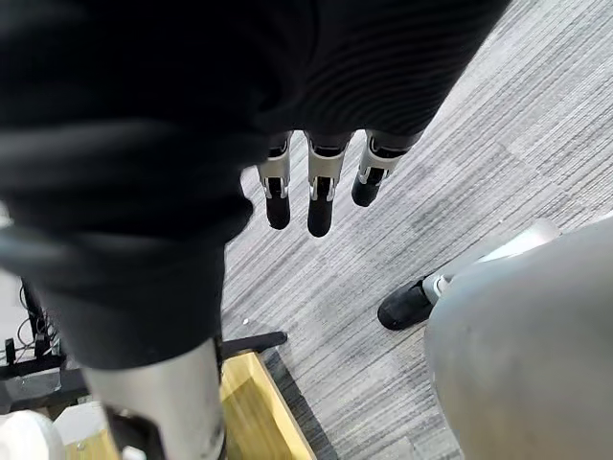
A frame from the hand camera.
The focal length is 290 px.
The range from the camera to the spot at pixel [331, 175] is 14.6 cm.
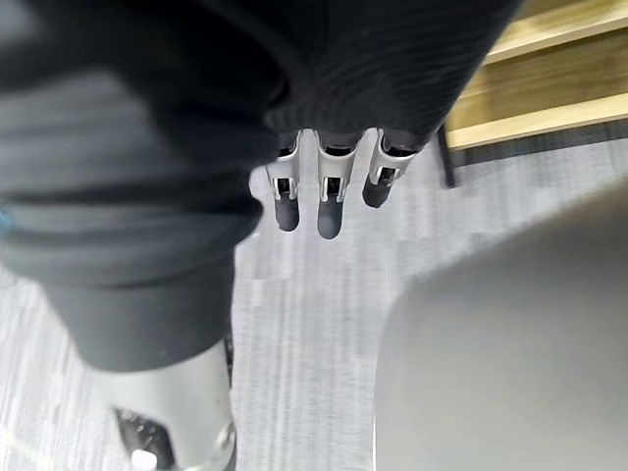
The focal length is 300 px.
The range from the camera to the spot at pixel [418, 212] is 59.8 cm.
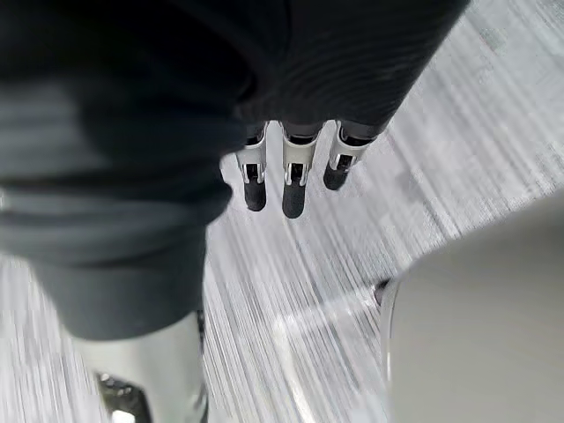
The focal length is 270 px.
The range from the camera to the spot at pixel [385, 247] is 50.5 cm.
